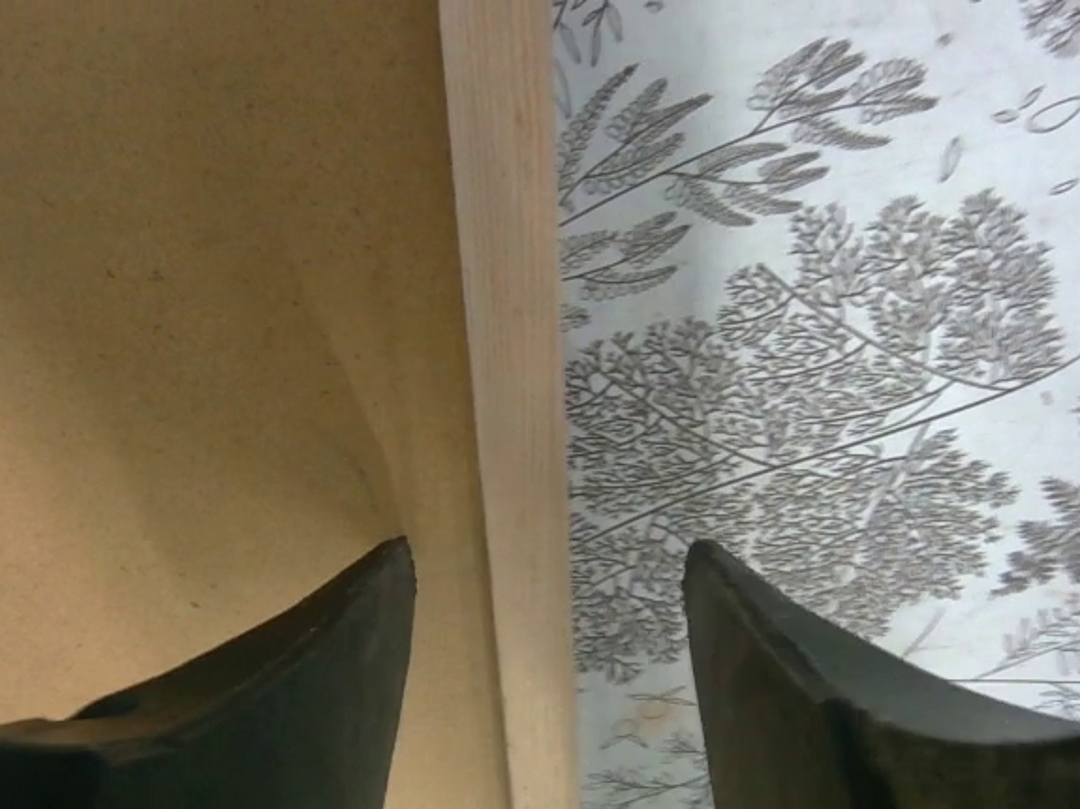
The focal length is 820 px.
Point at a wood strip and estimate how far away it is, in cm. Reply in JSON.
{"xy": [494, 36], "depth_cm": 12.1}
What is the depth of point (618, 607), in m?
0.18
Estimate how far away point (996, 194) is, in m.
0.15
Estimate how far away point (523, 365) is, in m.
0.15
